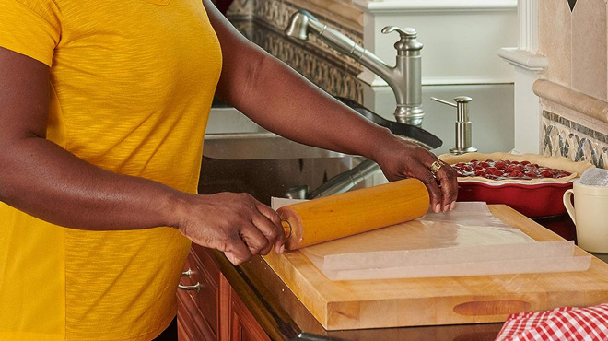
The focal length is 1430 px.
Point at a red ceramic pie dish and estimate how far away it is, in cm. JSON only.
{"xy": [520, 190], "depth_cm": 272.8}
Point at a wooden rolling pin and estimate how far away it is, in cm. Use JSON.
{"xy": [353, 212], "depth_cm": 245.0}
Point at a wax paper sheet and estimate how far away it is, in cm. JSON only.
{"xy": [441, 250], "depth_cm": 231.9}
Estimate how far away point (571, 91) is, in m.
2.946
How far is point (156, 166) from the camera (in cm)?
249.3
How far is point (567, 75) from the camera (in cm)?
299.6
